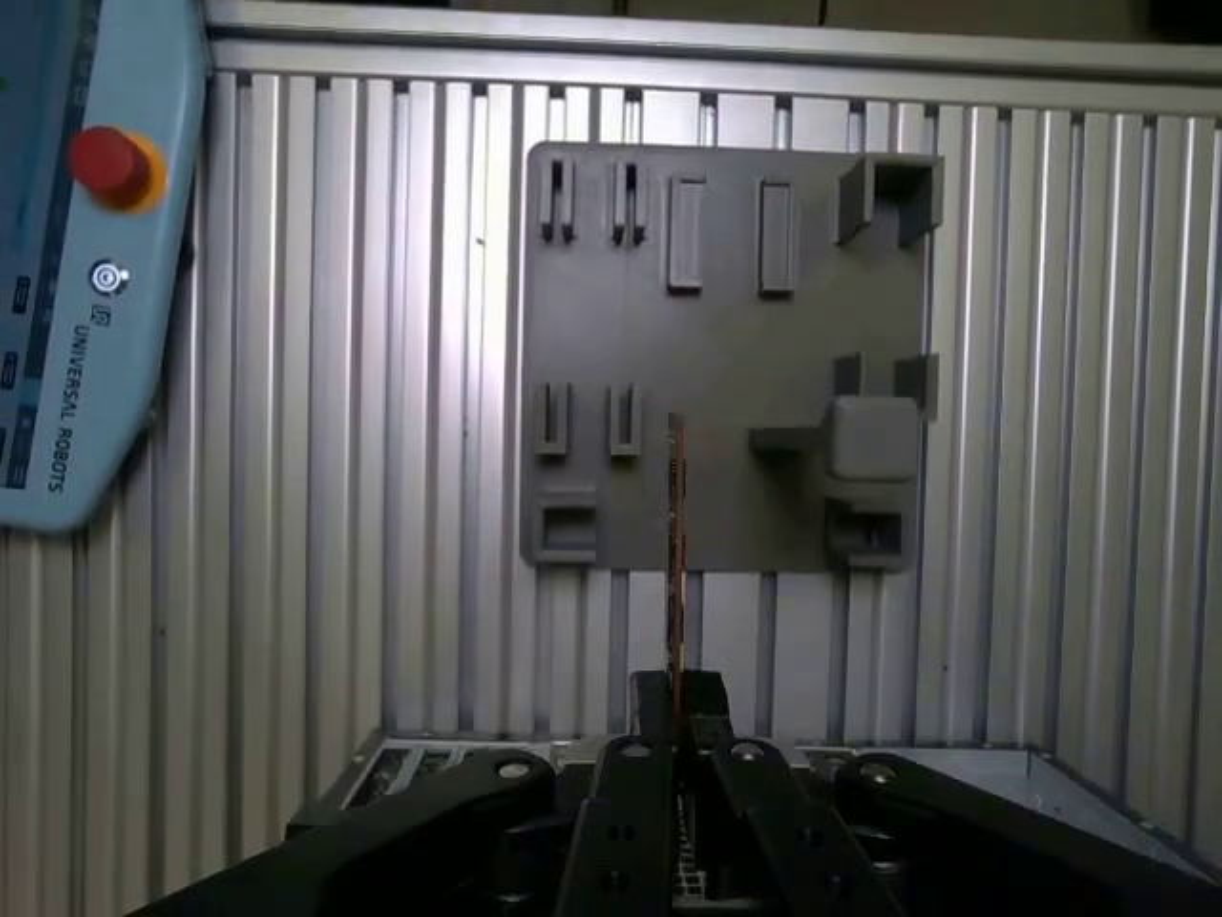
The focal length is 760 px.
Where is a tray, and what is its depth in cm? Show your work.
Pixel: (726, 342)
Edge pixels: (723, 571), (735, 149)
Size in the image = sqrt((735 - 723)^2 + (571 - 149)^2) = 422 px
Actual size ≈ 21.6 cm
Depth = focal length * actual size / size in the image = 760 * 21.6 / 422 = 38.9 cm
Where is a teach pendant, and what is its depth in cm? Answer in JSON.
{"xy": [77, 249], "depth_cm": 34.7}
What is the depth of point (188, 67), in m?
0.35
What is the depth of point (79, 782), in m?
0.39
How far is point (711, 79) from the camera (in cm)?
38.9
